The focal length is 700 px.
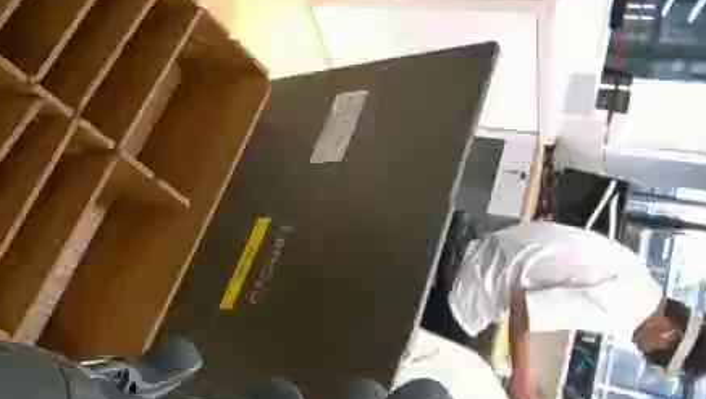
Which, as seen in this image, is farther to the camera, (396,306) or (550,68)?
(550,68)

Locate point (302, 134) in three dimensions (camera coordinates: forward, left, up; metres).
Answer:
(0.529, 0.039, 0.049)

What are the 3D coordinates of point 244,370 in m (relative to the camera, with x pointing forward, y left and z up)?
(0.426, 0.067, -0.106)

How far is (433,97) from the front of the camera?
1.575 feet

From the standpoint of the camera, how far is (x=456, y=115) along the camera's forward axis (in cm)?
46.0

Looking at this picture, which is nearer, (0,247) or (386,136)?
(0,247)

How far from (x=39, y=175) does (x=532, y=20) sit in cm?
50.2

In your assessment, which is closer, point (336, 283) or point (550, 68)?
point (336, 283)

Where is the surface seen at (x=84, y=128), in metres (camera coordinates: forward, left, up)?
(0.322, 0.128, 0.034)

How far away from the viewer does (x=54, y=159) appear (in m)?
0.309

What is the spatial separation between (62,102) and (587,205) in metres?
3.299

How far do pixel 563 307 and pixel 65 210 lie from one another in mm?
1999

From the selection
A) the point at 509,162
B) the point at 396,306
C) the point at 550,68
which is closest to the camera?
the point at 396,306

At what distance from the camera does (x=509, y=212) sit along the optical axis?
2.959 metres

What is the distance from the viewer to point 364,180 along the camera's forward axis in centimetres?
47.1

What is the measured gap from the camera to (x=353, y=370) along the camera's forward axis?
0.389 meters

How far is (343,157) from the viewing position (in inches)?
19.48

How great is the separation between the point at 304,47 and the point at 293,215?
26.9 cm

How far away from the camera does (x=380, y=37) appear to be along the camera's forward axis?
0.714 m

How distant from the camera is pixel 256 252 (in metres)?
0.481

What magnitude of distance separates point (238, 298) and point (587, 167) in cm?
314.9

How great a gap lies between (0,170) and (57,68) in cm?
6.1

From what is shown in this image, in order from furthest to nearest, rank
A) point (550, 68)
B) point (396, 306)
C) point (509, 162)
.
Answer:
point (509, 162) → point (550, 68) → point (396, 306)
